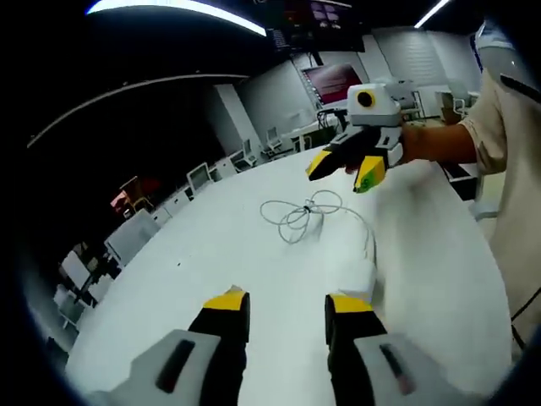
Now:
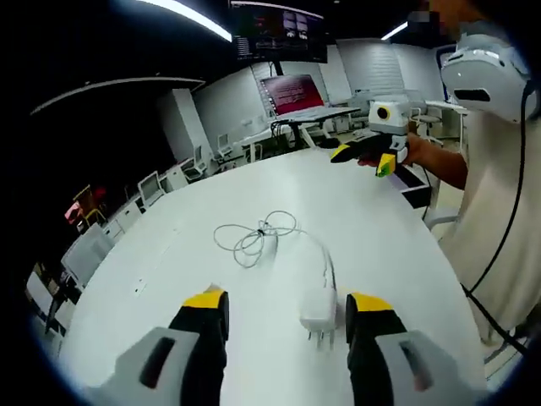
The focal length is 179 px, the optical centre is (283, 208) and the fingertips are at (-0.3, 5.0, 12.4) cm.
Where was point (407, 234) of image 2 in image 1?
[451, 218]
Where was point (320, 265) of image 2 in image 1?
[363, 241]
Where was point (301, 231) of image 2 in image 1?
[347, 209]
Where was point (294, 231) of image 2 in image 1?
[340, 209]
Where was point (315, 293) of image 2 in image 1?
[353, 270]
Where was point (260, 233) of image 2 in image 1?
[306, 210]
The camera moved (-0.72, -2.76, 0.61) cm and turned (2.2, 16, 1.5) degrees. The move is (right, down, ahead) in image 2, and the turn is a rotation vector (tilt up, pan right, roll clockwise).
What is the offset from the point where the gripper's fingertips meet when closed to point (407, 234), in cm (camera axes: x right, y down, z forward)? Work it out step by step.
Match in image 1: (451, 218)
Lens distortion: too large to triangulate
Estimated depth ≈ 22.4 cm
Right of the camera ≈ 19.0 cm
Down from the camera ≈ 4.0 cm
Offset = (right, down, depth) - fingertips = (19.0, 4.0, 22.4) - (-0.3, 5.0, 12.4) = (19.3, -1.0, 10.0) cm
Between the fingers? no
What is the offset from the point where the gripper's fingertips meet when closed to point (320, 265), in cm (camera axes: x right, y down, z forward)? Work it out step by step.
Match in image 1: (363, 241)
Lens distortion: small
Without the rotation = (363, 241) rotated by (-2.2, -16, -1.5) degrees = (310, 244)
Disparity in y = 244 - 265 = -21 px
Pixels from centre = 244 - 208 = 36 px
Depth = (focal length * move down - pixels from centre * move ahead) / disparity = (179 * (-2.76) - 36 * 0.61) / (-21) = (-494.04 - 21.96) / (-21) = -516 / (-21) = 24.6 cm
Right of the camera ≈ 5.3 cm
Down from the camera ≈ 8.1 cm
Offset = (right, down, depth) - fingertips = (5.3, 8.1, 24.6) - (-0.3, 5.0, 12.4) = (5.6, 3.1, 12.2) cm
Between the fingers? no
